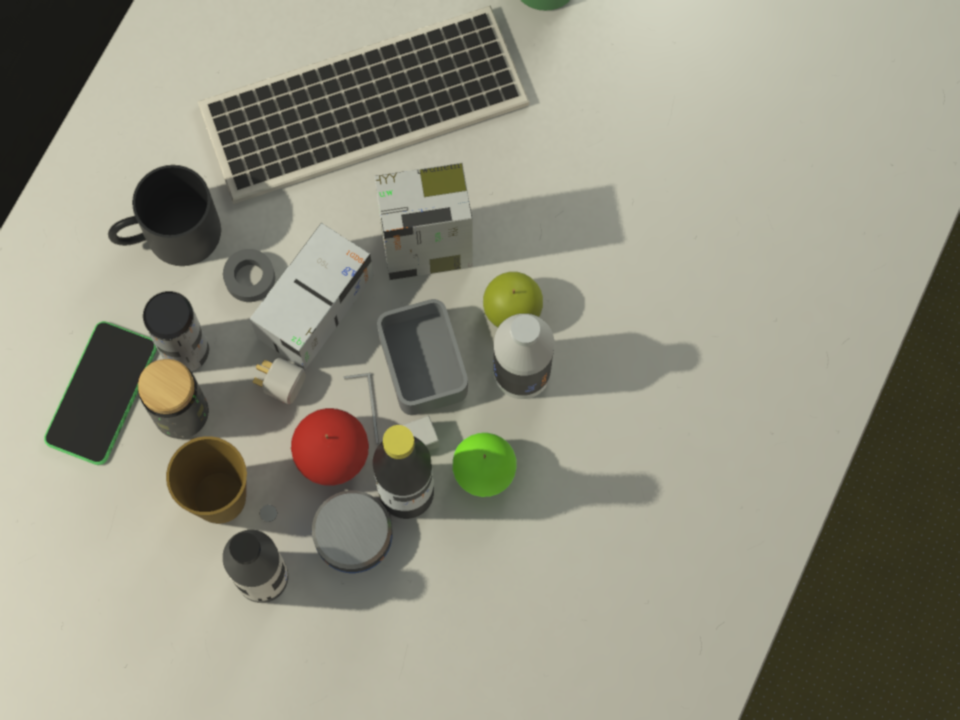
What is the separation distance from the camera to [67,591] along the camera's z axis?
2065mm

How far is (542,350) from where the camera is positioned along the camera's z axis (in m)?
2.012

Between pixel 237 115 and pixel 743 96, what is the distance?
583mm

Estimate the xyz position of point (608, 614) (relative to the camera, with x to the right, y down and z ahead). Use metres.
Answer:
(0.137, 0.272, 2.059)

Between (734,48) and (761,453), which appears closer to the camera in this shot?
(761,453)

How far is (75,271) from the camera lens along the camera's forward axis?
2.168 meters

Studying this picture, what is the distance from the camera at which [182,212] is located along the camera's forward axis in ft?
7.166

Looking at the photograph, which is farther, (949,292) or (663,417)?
(949,292)

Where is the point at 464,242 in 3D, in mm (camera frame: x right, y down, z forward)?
(-17, -127, 2087)

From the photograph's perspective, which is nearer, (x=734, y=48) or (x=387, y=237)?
(x=387, y=237)

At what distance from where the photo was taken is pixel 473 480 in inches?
80.50

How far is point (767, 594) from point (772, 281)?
0.354m

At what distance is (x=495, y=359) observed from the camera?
2.055m

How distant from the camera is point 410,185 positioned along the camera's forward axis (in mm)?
2030

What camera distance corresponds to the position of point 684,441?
211.3cm

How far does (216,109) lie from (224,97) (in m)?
0.018

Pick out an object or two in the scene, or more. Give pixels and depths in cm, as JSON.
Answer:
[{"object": "box", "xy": [312, 296], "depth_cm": 208.2}, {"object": "phone", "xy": [100, 393], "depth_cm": 211.9}]

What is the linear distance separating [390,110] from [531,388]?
1.221 ft
